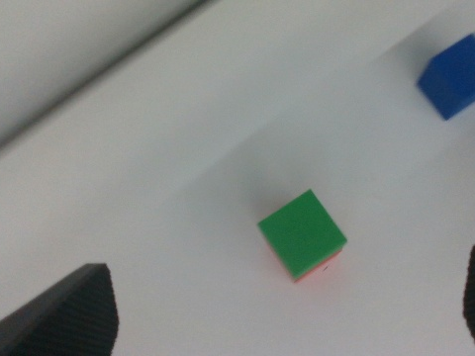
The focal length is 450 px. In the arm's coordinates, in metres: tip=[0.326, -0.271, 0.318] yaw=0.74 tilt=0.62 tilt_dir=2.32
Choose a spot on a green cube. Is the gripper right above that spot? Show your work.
Green cube: pixel (306, 238)
Where the gripper would land: (282, 296)
Error right in the picture: about 0.018 m
Error up in the picture: about 0.039 m
Picture right, in the arm's axes = (cos(yaw), sin(yaw)) = (cos(0.74), sin(0.74)) = (0.738, 0.674)
Picture up, in the arm's axes = (-sin(yaw), cos(yaw)) = (-0.674, 0.738)
Move = error right * picture right + error up * picture up = 0.018 * (0.738, 0.674) + 0.039 * (-0.674, 0.738) = (-0.013, 0.041) m
New position = tip + move = (0.326, -0.271) + (-0.013, 0.041) = (0.313, -0.230) m
Length of the move = sqrt((-0.013)^2 + 0.041^2) = 0.043 m
Lined up (within 0.02 m)? 0.043 >= 0.02, so no
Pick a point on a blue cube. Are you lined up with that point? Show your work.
Blue cube: pixel (462, 72)
Where the gripper would land: (282, 296)
Error right in the picture: about 0.172 m
Error up in the picture: about 0.194 m
Picture right, in the arm's axes = (cos(yaw), sin(yaw)) = (cos(0.74), sin(0.74)) = (0.738, 0.674)
Picture up, in the arm's axes = (-sin(yaw), cos(yaw)) = (-0.674, 0.738)
Move = error right * picture right + error up * picture up = 0.172 * (0.738, 0.674) + 0.194 * (-0.674, 0.738) = (-0.004, 0.259) m
New position = tip + move = (0.326, -0.271) + (-0.004, 0.259) = (0.322, -0.012) m
Length of the move = sqrt((-0.004)^2 + 0.259^2) = 0.259 m
Lined up (within 0.02 m)? 0.259 >= 0.02, so no
